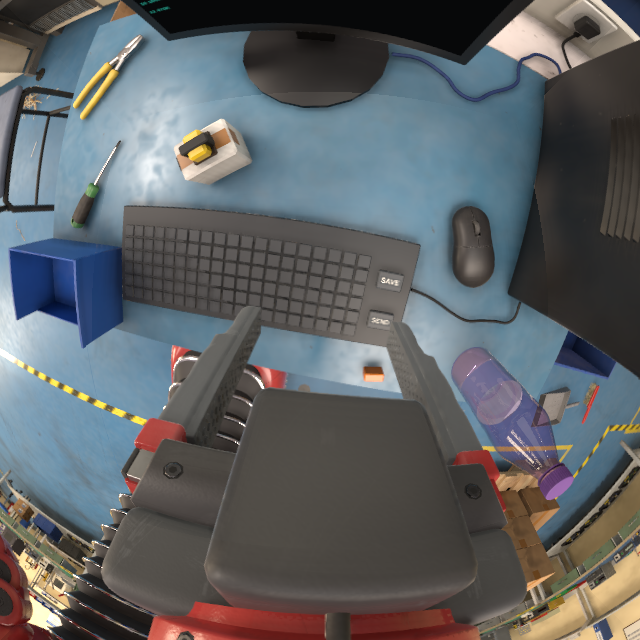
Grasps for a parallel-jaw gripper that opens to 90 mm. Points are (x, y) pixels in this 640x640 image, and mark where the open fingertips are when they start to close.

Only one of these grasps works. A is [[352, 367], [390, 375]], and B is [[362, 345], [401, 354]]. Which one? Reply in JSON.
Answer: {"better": "A", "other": "misses"}

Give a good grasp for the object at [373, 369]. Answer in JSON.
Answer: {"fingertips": [[355, 373], [388, 368]]}

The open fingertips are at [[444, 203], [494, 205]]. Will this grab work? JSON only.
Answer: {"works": false, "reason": "slips"}

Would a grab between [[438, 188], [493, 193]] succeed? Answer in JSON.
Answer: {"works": false, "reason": "misses"}

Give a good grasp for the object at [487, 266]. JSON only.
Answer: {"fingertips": [[440, 244], [493, 241]]}

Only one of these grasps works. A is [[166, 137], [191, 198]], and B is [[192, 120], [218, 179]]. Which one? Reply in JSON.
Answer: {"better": "B", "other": "slips"}

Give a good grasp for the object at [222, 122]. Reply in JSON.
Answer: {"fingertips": [[173, 171], [236, 128]]}

